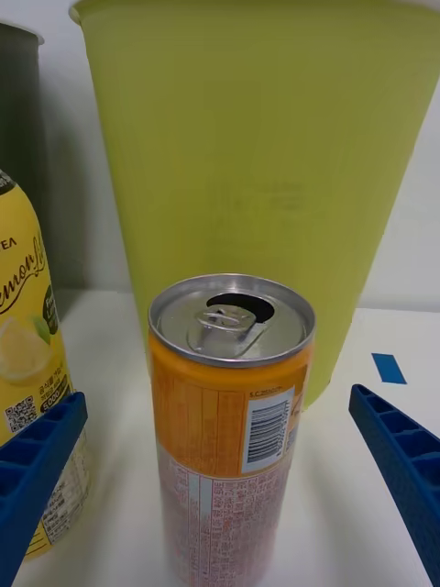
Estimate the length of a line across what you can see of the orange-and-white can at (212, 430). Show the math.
True size ≈ 4.6 cm
Edges: (156, 430), (296, 430)
Apparent size = 296 − 156 = 140 px
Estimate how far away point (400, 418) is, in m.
0.123
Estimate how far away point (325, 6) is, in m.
0.121
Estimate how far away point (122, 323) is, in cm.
34.9
